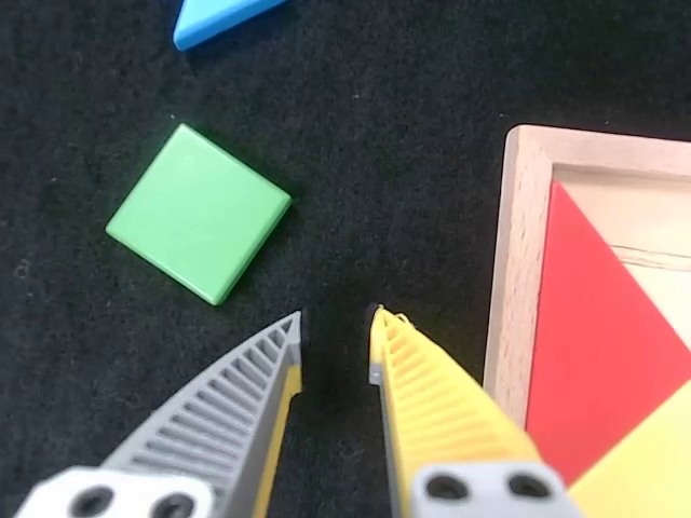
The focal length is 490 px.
The green square measures 3.5 cm across.
Taking depth into account, the light-blue triangle at column 222, row 16 and the green square at column 198, row 213 are 5.3 cm apart.
